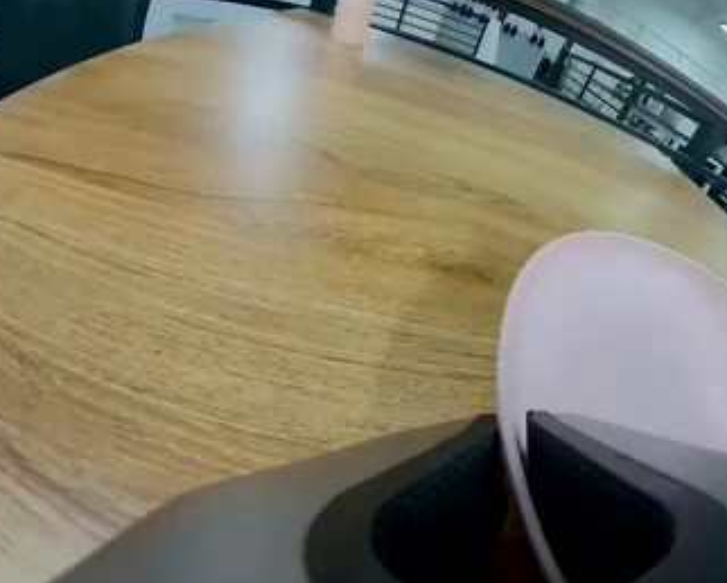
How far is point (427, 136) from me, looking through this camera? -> about 28.4 cm
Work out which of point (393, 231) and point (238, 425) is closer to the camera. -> point (238, 425)
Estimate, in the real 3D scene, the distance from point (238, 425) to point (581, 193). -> about 32.7 cm
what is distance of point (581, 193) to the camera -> about 27.4 cm
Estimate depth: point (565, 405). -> about 11.9 cm
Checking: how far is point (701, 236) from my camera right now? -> about 28.0 cm
